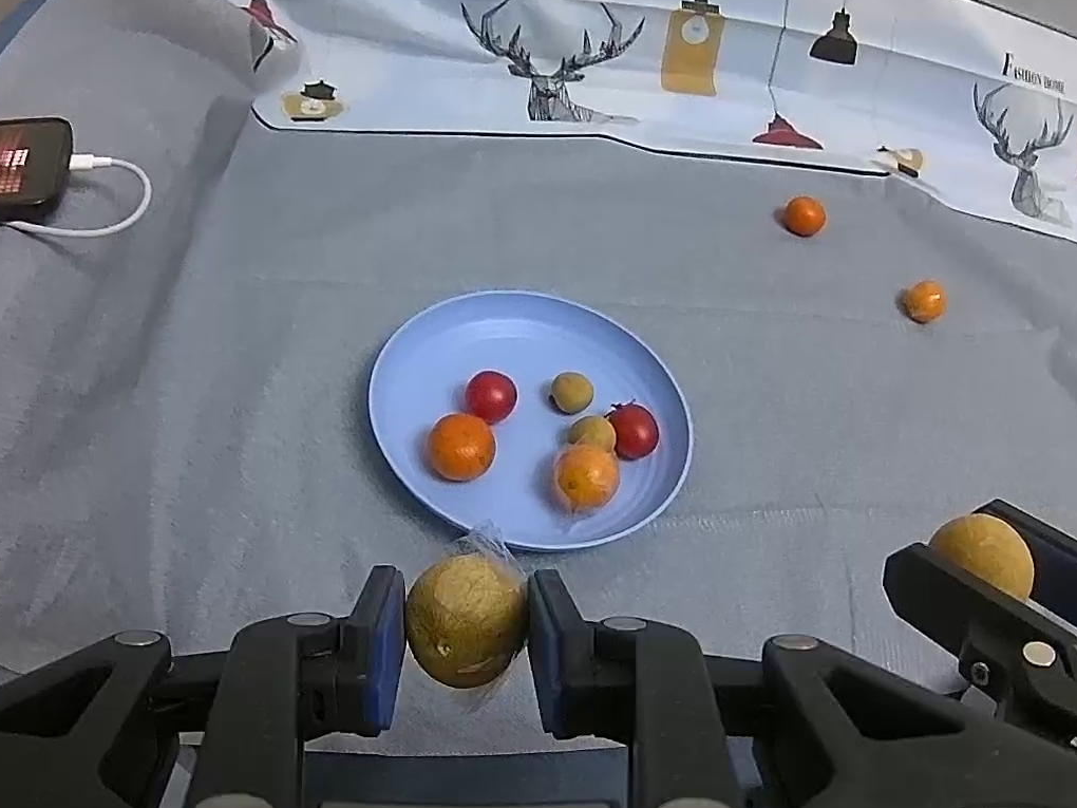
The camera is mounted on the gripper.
Direction check: does moving the blue plate at column 628, row 346 to the yellow-green round fruit at column 466, row 621 mean going left or right in the image? left
Relative to where the blue plate at column 628, row 346 is, is the printed white cloth at column 598, row 40 closer to the lens or farther from it? farther
Is the blue plate at column 628, row 346 thinner than 300 mm in width? yep
Toward the yellow-green round fruit at column 466, row 621, does the printed white cloth at column 598, row 40 need to move up or down in the image? down
To end up at the blue plate at column 628, row 346, does the yellow-green round fruit at column 466, row 621 have to move farther from the camera or closer to it? farther
